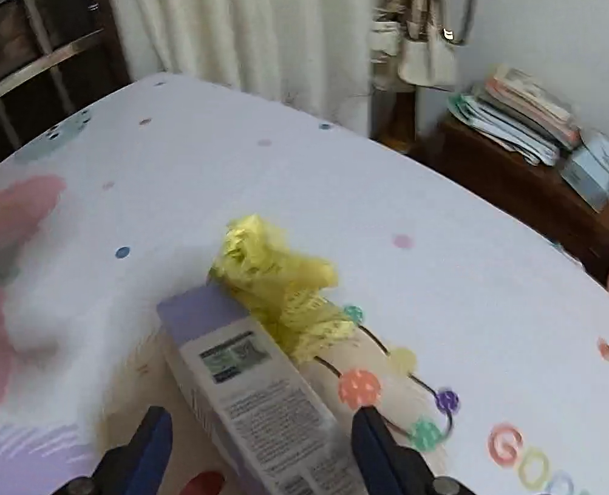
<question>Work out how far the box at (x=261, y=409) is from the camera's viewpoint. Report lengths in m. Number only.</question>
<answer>0.120</answer>
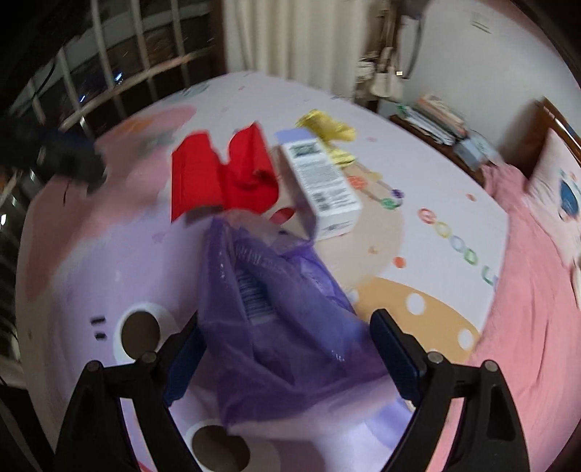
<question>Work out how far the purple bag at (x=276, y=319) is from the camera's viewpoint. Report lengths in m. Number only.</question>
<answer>0.101</answer>
